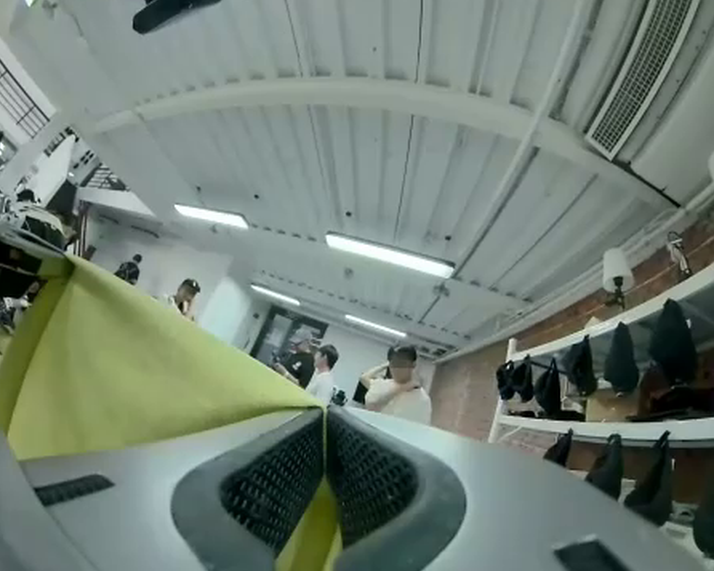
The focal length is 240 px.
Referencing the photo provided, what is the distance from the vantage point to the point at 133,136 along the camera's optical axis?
1904 millimetres

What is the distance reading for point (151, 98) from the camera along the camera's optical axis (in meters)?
1.456

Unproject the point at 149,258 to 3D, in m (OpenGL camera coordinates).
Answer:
(-4.325, 0.603, -4.030)

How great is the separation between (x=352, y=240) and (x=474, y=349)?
272.6 centimetres

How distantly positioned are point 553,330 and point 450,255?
121.8 centimetres

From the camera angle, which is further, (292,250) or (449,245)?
(292,250)

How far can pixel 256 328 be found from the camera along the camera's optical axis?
4.870m

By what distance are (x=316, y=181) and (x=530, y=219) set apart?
178.9 centimetres

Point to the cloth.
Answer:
(122, 367)

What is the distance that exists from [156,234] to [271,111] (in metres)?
4.685

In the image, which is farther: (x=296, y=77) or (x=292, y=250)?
(x=292, y=250)

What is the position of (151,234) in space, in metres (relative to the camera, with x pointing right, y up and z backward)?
(-4.522, 1.177, -4.230)

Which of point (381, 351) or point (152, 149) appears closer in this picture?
point (152, 149)

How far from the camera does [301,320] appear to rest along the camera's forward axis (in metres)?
5.034

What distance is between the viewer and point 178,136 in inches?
73.41

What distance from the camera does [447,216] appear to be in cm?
194.6

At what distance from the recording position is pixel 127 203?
3659 millimetres

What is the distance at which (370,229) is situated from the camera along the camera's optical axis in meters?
2.419
